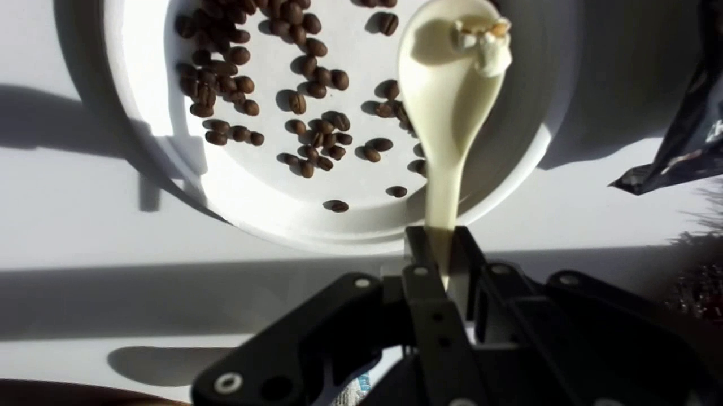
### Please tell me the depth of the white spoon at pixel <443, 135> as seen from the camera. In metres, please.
0.149

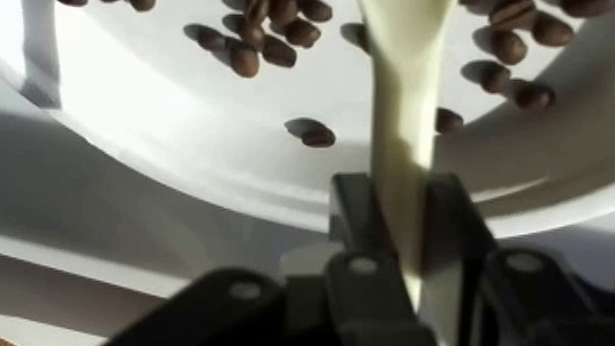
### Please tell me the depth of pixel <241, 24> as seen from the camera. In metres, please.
0.223

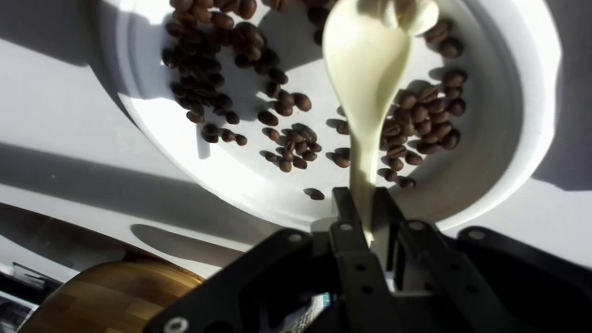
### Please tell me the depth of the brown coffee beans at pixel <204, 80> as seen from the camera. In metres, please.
0.203

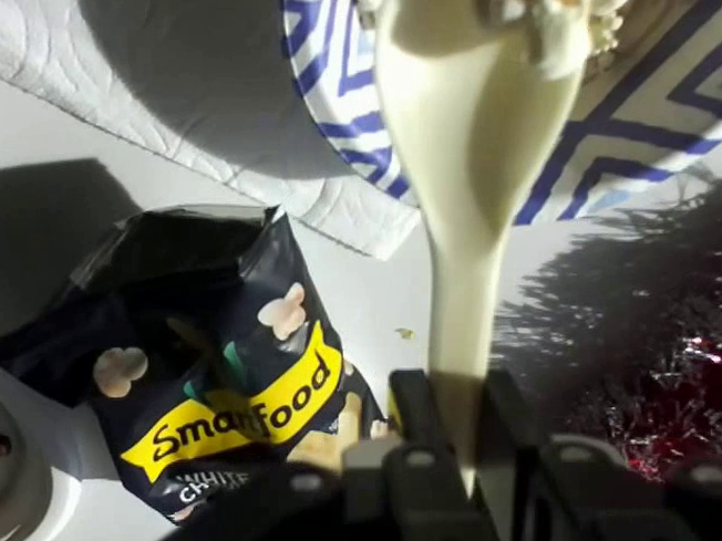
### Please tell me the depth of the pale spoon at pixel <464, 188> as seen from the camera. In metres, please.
0.152

